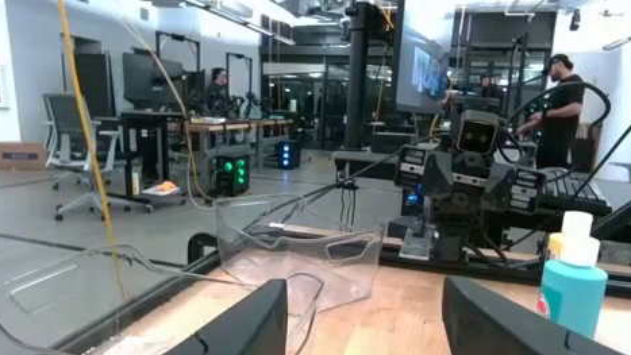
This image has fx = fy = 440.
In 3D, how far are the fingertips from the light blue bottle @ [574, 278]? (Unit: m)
0.331 m

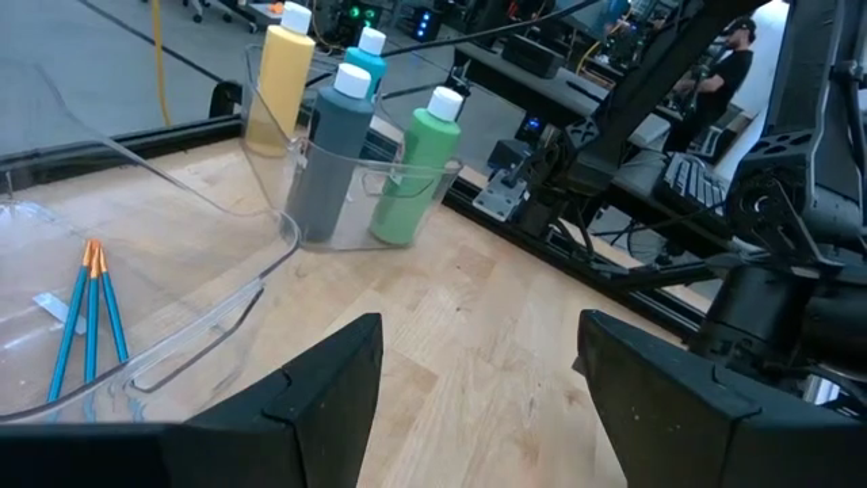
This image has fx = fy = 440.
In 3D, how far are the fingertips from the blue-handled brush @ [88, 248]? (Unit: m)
0.322 m

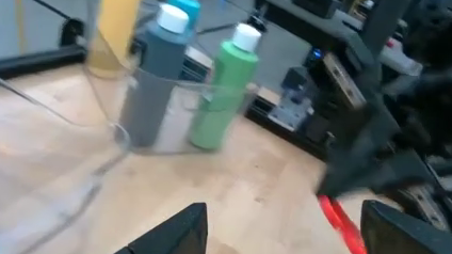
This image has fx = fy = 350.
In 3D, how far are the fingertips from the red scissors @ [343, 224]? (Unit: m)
0.137 m

